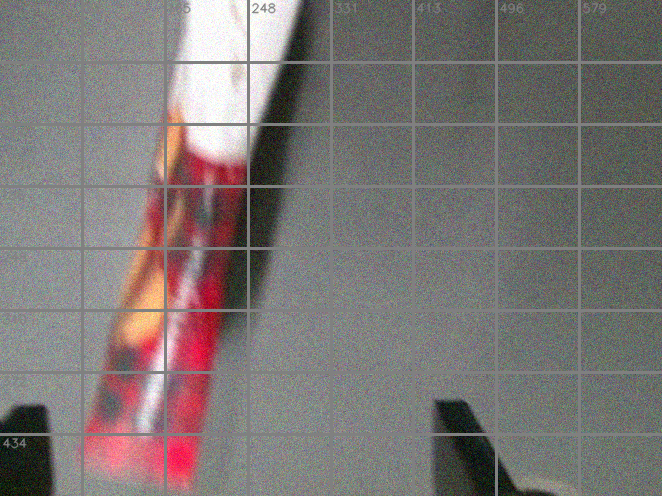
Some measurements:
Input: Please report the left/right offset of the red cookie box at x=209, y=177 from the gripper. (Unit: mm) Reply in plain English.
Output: Roughly 11 millimeters to the left.
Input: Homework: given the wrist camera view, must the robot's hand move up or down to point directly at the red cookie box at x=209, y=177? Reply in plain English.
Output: Looks like up.
